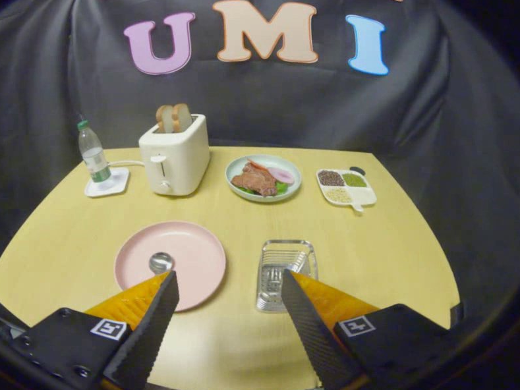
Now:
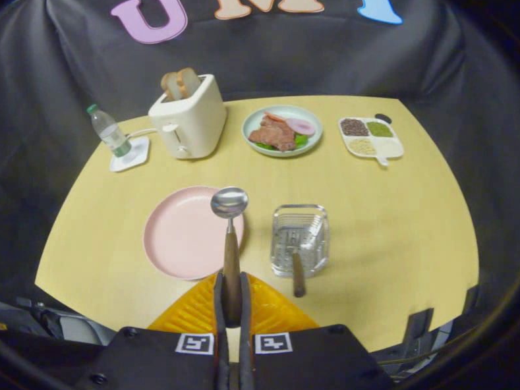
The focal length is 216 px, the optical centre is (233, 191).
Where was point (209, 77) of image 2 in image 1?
[201, 117]
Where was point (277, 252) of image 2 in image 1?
[261, 290]
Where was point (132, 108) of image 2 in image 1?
[116, 137]
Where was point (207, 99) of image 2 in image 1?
[197, 137]
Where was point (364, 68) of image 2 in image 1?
[344, 123]
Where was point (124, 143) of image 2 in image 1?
[105, 170]
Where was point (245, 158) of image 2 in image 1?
[226, 201]
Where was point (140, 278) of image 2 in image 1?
hidden
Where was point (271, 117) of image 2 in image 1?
[254, 164]
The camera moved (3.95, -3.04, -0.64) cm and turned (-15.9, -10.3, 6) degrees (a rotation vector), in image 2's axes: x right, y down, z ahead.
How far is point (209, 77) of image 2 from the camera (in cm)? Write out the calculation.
In image 1: (201, 117)
Lens distortion: too large to triangulate
Depth ≈ 49.6 cm
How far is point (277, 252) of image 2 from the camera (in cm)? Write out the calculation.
In image 1: (261, 290)
Lens distortion: too large to triangulate
Depth ≈ 32.4 cm
